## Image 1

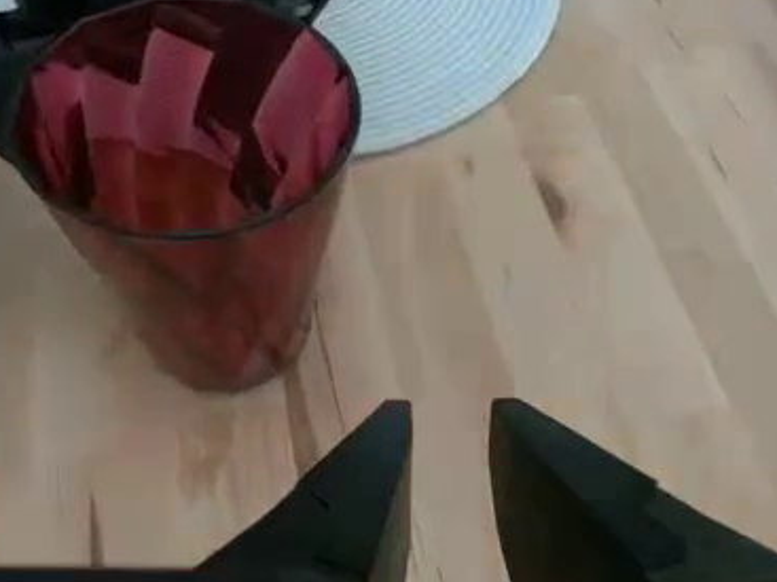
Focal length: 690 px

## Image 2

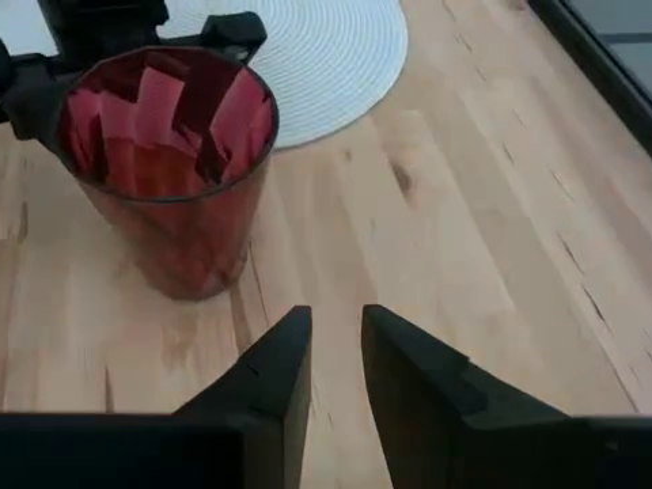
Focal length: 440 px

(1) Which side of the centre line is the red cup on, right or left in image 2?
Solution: Left.
